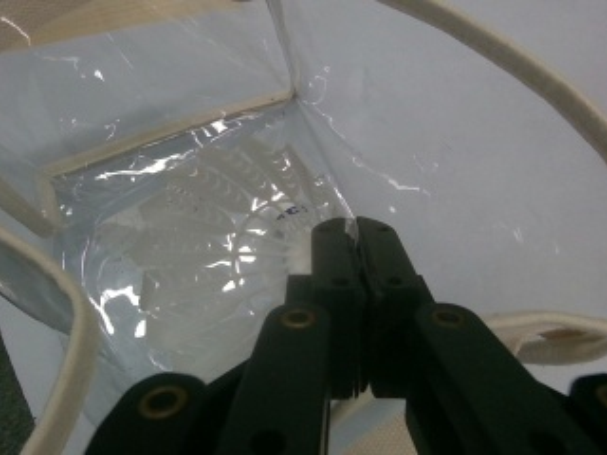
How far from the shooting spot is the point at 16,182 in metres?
0.221

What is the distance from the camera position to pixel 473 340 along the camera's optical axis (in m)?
0.064

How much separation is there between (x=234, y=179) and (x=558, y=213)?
12.01 inches

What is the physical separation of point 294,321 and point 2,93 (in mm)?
329

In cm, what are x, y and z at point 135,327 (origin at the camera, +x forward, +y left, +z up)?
(27.8, 11.3, -6.7)

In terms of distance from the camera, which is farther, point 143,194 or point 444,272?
point 444,272

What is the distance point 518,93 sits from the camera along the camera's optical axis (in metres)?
0.413

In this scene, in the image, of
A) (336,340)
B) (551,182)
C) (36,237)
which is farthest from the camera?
(551,182)

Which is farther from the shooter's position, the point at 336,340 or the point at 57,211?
the point at 57,211

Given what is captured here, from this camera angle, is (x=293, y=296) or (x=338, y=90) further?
(x=338, y=90)

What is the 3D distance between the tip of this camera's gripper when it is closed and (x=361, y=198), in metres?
0.234

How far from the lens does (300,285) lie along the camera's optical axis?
9.1 centimetres

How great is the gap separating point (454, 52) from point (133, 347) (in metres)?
0.390

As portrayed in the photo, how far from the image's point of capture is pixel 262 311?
0.297 meters

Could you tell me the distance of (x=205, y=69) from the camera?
1.108ft

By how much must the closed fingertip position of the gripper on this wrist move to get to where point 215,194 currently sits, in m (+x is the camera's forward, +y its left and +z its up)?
(0.198, 0.078, 0.032)

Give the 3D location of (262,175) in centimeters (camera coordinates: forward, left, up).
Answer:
(32.2, 3.2, 4.1)

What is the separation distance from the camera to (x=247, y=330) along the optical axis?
0.292 metres

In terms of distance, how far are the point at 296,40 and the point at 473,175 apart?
200mm

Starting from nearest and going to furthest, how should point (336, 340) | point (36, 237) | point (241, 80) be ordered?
point (336, 340) < point (36, 237) < point (241, 80)

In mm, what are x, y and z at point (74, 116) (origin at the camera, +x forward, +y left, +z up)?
(304, 168, 82)

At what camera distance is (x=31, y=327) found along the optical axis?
0.888 ft

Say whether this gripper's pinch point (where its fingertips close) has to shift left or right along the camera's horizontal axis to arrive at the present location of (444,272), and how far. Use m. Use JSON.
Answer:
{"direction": "right", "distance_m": 0.107}

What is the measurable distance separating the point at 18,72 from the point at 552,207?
0.464 m

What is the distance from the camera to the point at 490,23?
0.430 m

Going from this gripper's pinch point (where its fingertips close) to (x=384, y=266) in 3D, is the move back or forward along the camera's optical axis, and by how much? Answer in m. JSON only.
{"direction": "back", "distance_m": 0.026}

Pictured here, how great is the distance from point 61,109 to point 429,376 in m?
0.329
